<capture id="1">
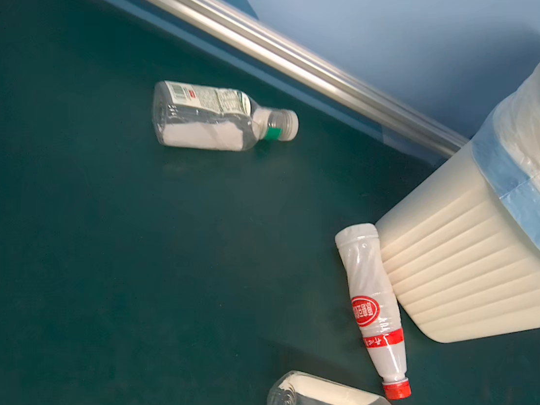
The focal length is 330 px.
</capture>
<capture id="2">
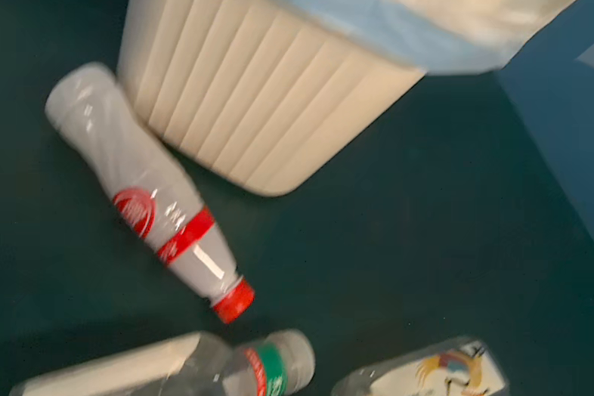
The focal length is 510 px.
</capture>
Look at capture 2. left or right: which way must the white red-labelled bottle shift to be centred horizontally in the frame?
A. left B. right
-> B. right
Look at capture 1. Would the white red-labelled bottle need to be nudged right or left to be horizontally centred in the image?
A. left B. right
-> A. left
